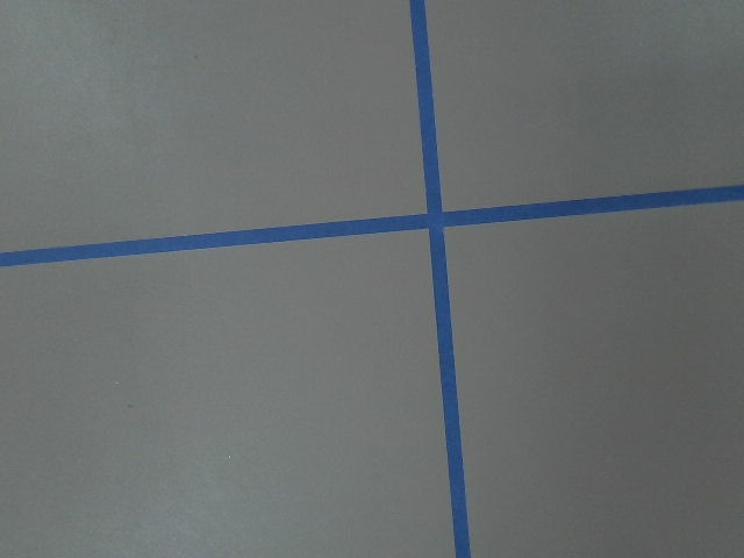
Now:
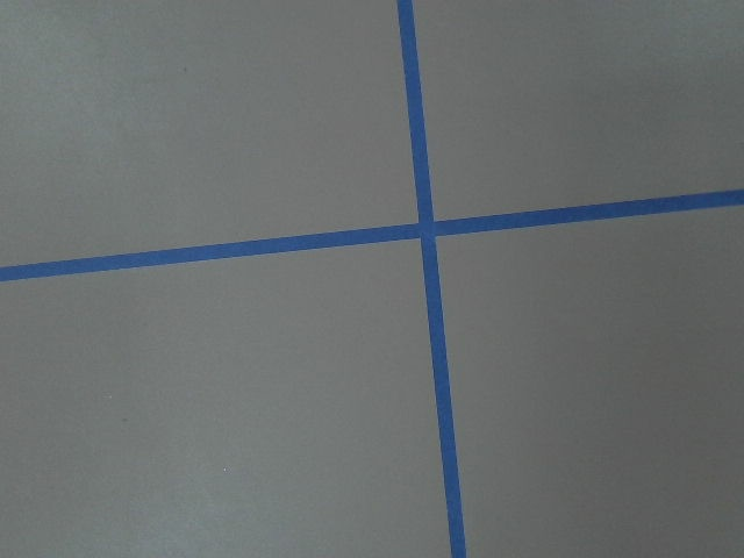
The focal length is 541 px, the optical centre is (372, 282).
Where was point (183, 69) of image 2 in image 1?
[193, 56]
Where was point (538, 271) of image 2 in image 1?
[546, 263]
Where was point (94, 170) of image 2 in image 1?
[103, 156]
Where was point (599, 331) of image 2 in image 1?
[605, 324]
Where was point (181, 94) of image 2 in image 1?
[191, 81]
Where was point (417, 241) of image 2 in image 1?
[426, 231]
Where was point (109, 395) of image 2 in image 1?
[116, 381]
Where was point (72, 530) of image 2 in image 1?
[77, 515]
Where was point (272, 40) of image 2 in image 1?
[283, 28]
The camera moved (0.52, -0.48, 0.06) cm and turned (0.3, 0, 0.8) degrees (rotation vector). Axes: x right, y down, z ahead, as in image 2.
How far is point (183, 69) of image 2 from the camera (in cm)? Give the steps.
Match in image 1: (193, 56)
Lens distortion: small
Corrected for the turn = (193, 56) rotated by (-0.3, 0, -0.8) degrees = (190, 62)
Shift in x = 190 - 183 = 7 px, too small to triangulate
Depth ~ 36.7 cm
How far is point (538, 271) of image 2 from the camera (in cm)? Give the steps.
Match in image 1: (546, 263)
Lens distortion: small
Corrected for the turn = (546, 263) rotated by (-0.3, 0, -0.8) degrees = (546, 263)
Shift in x = 546 - 538 = 8 px, too small to triangulate
Depth ~ 35.2 cm
